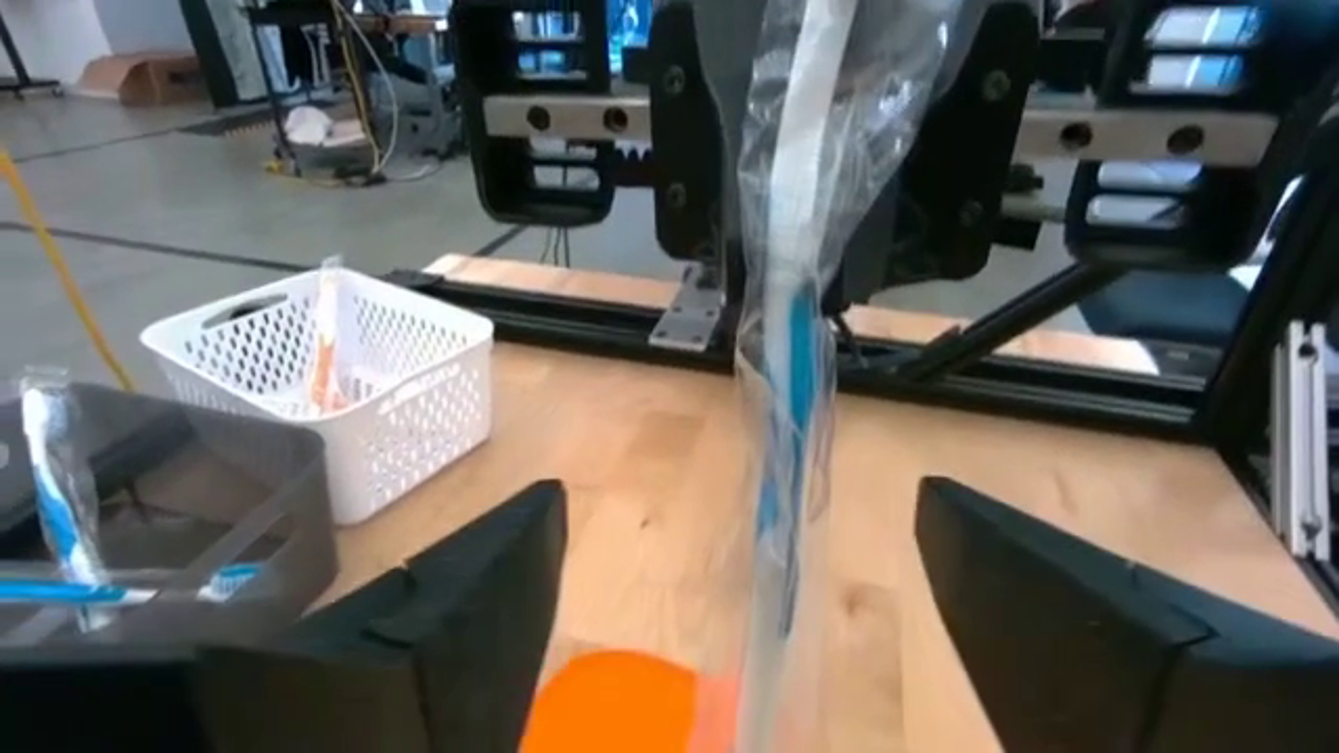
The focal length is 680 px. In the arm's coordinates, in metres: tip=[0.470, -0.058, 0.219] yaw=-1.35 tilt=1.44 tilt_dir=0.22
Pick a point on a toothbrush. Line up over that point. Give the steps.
Toothbrush: pixel (798, 201)
Where the gripper would land: (737, 501)
Offset right in the image ≈ 0.004 m
Offset up in the image ≈ 0.002 m
Image right, in the arm's axes = (cos(yaw), sin(yaw)) = (cos(-1.35), sin(-1.35)) = (0.219, -0.976)
Image up, in the arm's axes = (-sin(yaw), cos(yaw)) = (0.976, 0.219)
Move = offset right × image right + offset up × image up = 0.004 × (0.219, -0.976) + 0.002 × (0.976, 0.219) = (0.003, -0.003) m
New position = tip + move = (0.470, -0.058) + (0.003, -0.003) = (0.473, -0.061) m
Length of the move = √(0.003² + (-0.003)²) = 0.004 m
Lined up already (within 0.02 m)? 0.004 < 0.02, so yes
